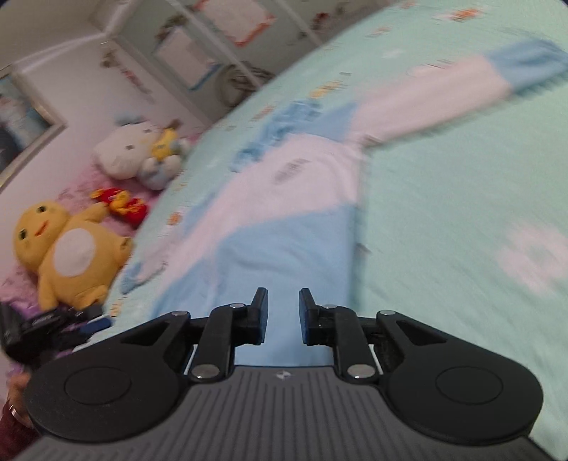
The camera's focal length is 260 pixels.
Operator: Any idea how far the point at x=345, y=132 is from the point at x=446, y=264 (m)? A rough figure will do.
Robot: 0.26 m.
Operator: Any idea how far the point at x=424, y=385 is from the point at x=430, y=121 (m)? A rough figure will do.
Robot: 0.28 m.
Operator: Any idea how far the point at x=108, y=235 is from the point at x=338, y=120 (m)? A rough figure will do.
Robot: 1.05 m.
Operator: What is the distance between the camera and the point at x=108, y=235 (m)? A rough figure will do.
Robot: 0.97 m.
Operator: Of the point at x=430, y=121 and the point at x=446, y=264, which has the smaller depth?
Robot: The point at x=446, y=264.
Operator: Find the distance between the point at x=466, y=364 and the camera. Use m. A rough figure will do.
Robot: 0.05 m.
